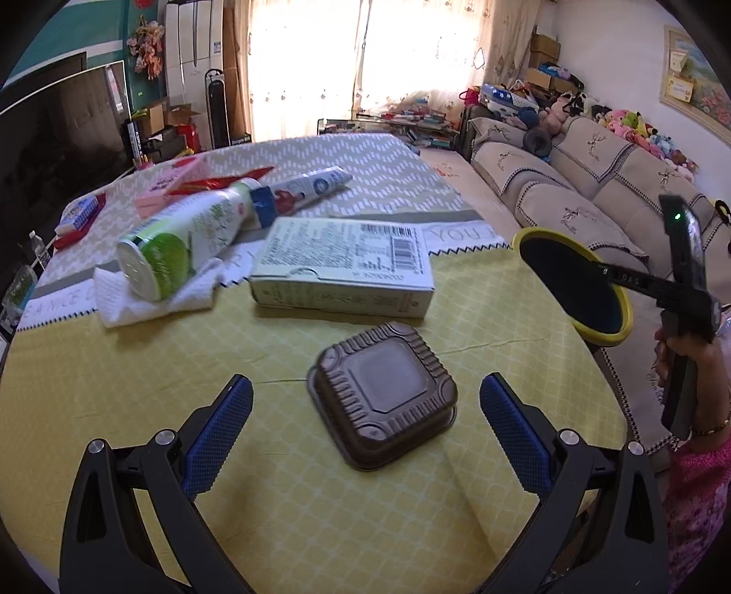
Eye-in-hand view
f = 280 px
The segment joining the flat printed box near (343, 265) and the spot at (393, 230) has a length of 5.2 centimeters.
Measured point to point, the green bottle near (183, 242) and the bin near (576, 279) are 56.4 centimeters apart.
The bin near (576, 279) has a depth from the camera of 40.4 centimeters.
Between the spot at (393, 230) and the flat printed box near (343, 265), the one that comes first in depth is the flat printed box near (343, 265).
The pink box near (169, 183) is at a depth of 24.5 centimeters.
For the upturned brown plastic tray near (382, 393) versus the white paper towel near (151, 306), closer to the camera is the upturned brown plastic tray.
A straight line from the spot at (216, 215) to the pink box near (169, 183) would be 14.8 centimeters long.
Behind the green bottle near (183, 242), at a greater camera distance, sits the spot at (216, 215), by 2.7 centimeters.
